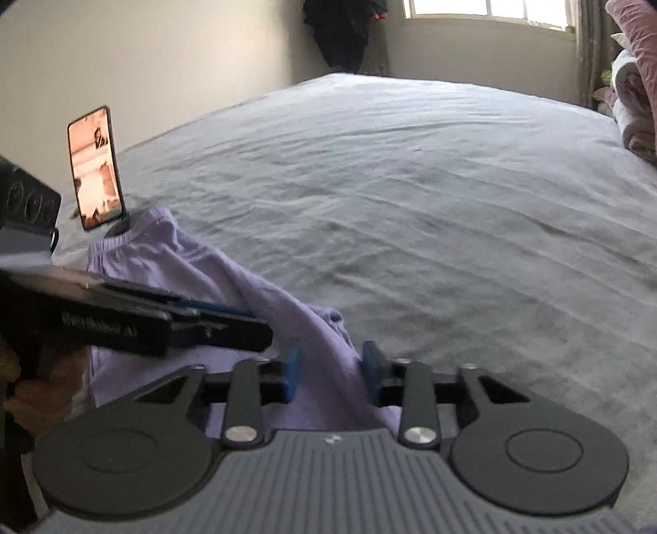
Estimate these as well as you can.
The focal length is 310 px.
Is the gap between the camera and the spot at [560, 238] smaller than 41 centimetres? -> yes
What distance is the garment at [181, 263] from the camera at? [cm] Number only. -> 24.8
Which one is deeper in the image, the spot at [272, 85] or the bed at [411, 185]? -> spot at [272, 85]
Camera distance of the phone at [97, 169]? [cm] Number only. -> 29.8
